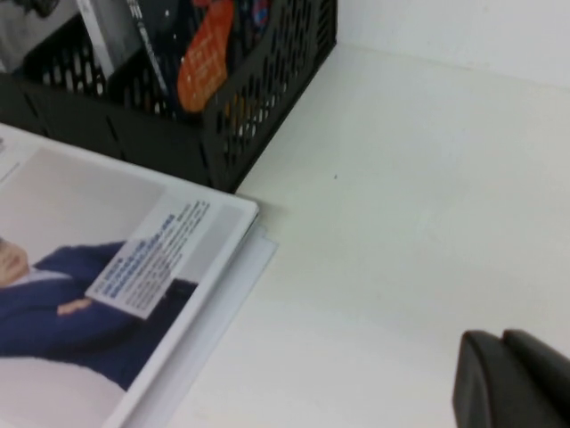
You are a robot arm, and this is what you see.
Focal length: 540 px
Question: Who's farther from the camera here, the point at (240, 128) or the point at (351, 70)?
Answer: The point at (351, 70).

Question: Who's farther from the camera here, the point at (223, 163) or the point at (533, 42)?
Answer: The point at (533, 42).

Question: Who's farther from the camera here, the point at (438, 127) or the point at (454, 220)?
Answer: The point at (438, 127).

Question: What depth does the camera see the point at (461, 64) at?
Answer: 0.535 meters.

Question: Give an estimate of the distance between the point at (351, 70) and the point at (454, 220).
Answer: 0.208 meters.

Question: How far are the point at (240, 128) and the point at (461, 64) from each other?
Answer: 0.246 meters.

